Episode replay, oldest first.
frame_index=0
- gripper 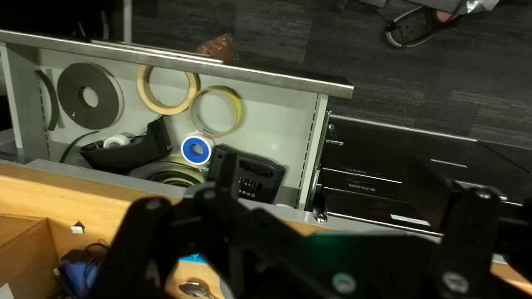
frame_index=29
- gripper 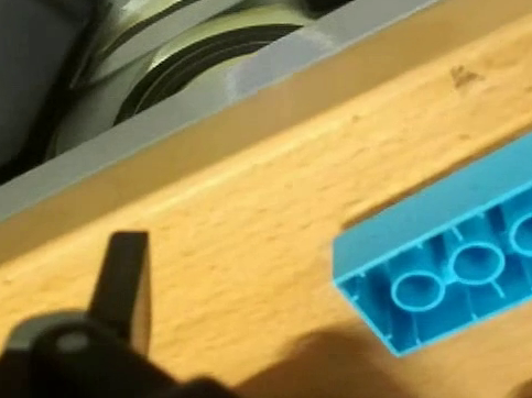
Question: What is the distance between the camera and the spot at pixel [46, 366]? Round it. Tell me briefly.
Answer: That's 0.11 meters.

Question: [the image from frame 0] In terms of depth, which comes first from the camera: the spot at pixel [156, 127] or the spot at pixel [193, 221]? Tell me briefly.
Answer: Looks like the spot at pixel [193, 221].

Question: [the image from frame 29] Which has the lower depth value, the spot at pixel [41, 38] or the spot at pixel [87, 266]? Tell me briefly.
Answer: It's the spot at pixel [87, 266].

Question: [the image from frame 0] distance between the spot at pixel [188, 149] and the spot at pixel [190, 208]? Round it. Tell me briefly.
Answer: The distance is about 0.49 meters.

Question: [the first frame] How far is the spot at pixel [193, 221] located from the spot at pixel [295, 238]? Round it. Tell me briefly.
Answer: About 0.04 meters, straight-line.

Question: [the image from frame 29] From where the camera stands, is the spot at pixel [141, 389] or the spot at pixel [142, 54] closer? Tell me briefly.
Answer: That would be the spot at pixel [141, 389].

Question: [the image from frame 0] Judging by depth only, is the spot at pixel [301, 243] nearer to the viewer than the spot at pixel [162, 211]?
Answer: Yes.

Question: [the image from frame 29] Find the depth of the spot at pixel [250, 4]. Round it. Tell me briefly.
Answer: The depth is 0.37 meters.

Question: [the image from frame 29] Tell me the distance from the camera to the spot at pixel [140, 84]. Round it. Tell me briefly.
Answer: Roughly 0.38 meters from the viewpoint.

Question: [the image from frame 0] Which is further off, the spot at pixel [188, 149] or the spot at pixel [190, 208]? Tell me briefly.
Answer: It's the spot at pixel [188, 149].

